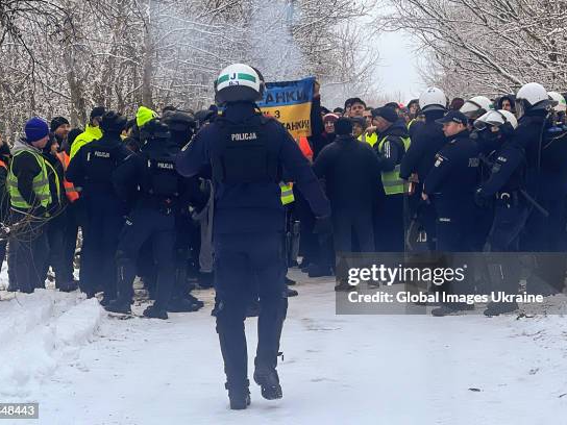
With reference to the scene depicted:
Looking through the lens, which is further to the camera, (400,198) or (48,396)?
(400,198)

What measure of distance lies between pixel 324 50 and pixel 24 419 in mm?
33759

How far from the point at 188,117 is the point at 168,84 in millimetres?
17880

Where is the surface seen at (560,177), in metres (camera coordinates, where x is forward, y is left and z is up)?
(11.62, -2.83, 0.36)

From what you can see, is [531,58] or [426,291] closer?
[426,291]

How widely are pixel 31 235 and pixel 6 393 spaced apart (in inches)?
169

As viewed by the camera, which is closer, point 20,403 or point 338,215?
point 20,403

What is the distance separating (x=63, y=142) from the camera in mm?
13262

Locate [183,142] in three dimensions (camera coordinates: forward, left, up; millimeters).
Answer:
(10652, 933, 660)

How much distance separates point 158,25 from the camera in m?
27.4

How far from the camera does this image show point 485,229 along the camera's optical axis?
37.2ft

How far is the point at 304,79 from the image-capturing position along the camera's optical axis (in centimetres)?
1312

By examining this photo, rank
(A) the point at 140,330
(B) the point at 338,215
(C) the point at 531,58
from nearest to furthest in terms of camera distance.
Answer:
(A) the point at 140,330
(B) the point at 338,215
(C) the point at 531,58

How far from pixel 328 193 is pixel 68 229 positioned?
3073 mm

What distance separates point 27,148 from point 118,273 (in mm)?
1616

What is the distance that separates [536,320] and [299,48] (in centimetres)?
2812

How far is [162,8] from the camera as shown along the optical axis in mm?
27487

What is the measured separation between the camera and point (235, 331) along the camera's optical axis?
7155 mm

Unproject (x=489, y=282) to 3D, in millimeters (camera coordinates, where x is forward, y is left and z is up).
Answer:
(11283, -2042, -698)

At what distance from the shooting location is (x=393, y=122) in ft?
43.4

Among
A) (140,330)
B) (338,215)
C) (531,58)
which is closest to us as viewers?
(140,330)

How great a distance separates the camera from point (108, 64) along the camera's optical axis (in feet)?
79.0

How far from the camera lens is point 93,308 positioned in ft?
34.5
